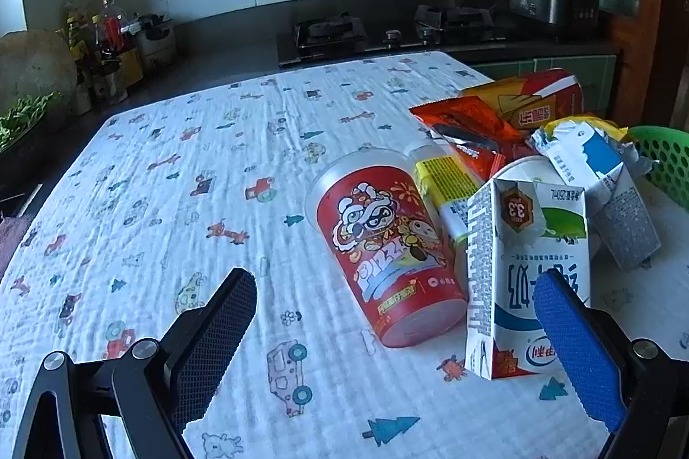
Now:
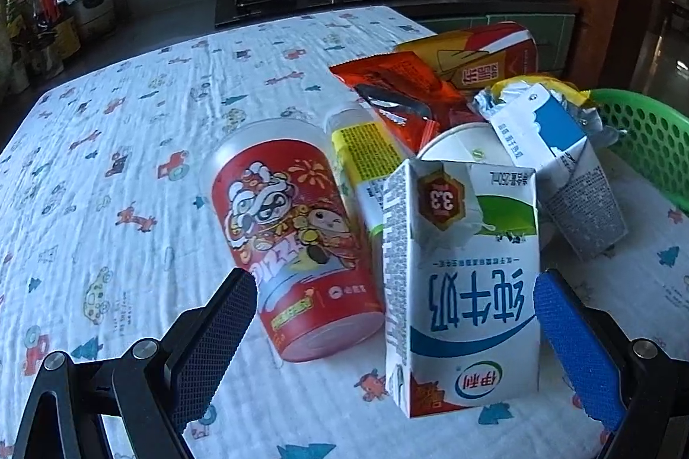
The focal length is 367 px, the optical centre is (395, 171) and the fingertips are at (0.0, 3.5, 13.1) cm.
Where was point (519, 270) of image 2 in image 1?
[573, 265]
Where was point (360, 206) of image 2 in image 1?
[444, 221]
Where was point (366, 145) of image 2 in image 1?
[446, 174]
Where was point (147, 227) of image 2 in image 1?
[240, 240]
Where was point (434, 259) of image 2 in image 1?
[512, 253]
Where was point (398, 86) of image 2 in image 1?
[469, 125]
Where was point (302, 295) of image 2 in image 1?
[406, 284]
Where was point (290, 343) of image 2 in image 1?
[393, 325]
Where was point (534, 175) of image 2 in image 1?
[584, 193]
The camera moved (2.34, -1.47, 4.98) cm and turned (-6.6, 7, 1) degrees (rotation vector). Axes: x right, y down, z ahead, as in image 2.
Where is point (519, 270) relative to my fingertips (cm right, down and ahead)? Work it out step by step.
In image 1: (573, 265)
Lens distortion: too large to triangulate
Estimated depth ≈ 15.1 cm
Right of the camera ≈ 5.4 cm
Down from the camera ≈ 4.4 cm
From the fingertips = (right, down, depth) − fingertips = (5.4, 4.4, 15.1) − (0.0, 3.5, 13.1) = (5.4, 0.9, 2.0) cm
Would closing now pinch that exact spot? no
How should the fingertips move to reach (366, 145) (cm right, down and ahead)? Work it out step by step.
In image 1: (446, 174)
Lens distortion: small
With the camera's turn undone = (446, 174) rotated by (6.6, -7, -1) degrees = (401, 131)
Shift in x = 401 − 366 = 35 px
Pixels from centre = 401 − 395 = 6 px
Depth = (focal length × move right − pixels from centre × move ahead) / shift = (367 × 2.34 − 6 × 4.98) / 35 = (858.78 − 29.88) / 35 = 828.9 / 35 = 23.7 cm
Right of the camera = (x − centre x) × depth / focal length = (366 − 395) × 23.7 / 367 = -1.9 cm
Down from the camera = (y − centre y) × depth / focal length = (145 − 171) × 23.7 / 367 = -1.7 cm
From the fingertips = (right, down, depth) − fingertips = (-1.9, -1.7, 23.7) − (0.0, 3.5, 13.1) = (-1.9, -5.2, 10.6) cm
Would closing now pinch that exact spot? no
